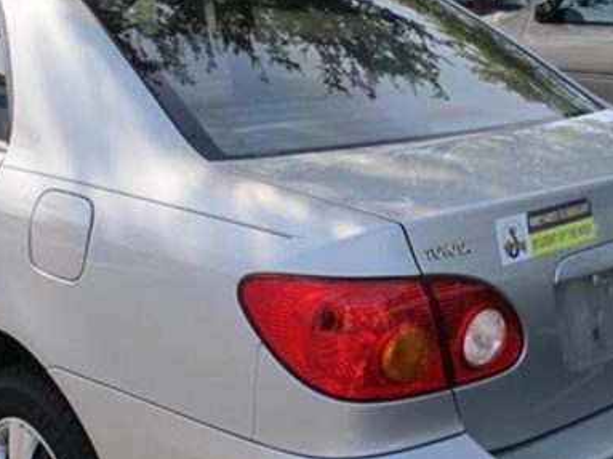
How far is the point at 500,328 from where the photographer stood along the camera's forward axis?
214 centimetres

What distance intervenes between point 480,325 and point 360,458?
1.14ft

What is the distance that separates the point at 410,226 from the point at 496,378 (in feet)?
1.15

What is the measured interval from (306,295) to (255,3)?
1272mm

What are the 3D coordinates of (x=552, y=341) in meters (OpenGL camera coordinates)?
(0.49, -0.23, -2.24)

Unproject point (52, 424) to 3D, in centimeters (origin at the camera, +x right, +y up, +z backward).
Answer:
(-58, -44, -247)

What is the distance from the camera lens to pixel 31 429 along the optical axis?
8.42ft

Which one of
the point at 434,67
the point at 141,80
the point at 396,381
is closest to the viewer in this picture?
the point at 396,381

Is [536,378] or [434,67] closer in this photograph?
[536,378]

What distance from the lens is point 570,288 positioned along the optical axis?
89.5 inches

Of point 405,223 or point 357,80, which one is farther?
point 357,80

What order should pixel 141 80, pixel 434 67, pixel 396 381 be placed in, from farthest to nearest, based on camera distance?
pixel 434 67 → pixel 141 80 → pixel 396 381

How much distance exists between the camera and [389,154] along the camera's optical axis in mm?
2490

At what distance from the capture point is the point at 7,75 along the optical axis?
278 centimetres

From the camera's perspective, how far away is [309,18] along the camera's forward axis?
3.06 meters

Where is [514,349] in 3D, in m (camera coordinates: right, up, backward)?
(0.40, -0.23, -2.16)

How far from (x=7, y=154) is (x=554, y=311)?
4.41ft

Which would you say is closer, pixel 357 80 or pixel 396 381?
pixel 396 381

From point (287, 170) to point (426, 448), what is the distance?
663 millimetres

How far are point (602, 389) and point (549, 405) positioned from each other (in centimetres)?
19

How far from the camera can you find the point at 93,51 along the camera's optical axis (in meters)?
2.62

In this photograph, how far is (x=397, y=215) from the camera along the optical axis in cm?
209

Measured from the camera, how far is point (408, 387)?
2.03 metres
